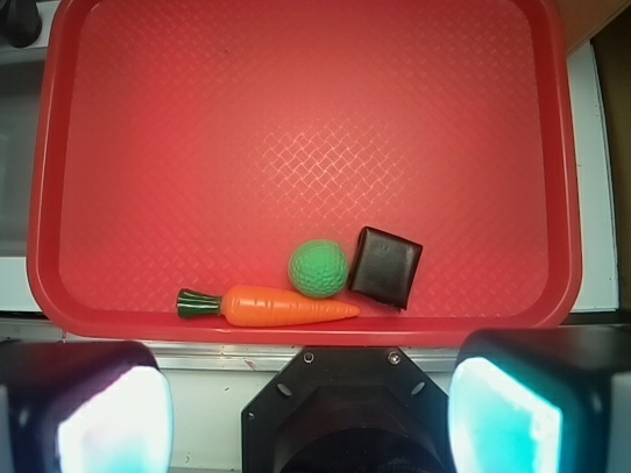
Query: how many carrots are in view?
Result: just one
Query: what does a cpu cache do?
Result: It keeps recently used data close to the processor so it can be fetched faster than from main memory.
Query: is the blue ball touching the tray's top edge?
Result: The ball is green, not blue, and it's nearer the bottom edge of the tray.
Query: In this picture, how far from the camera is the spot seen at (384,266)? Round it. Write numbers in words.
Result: eleven inches
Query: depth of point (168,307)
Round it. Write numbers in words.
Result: eleven inches
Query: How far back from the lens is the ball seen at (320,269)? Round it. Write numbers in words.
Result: ten inches
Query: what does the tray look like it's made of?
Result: textured plastic
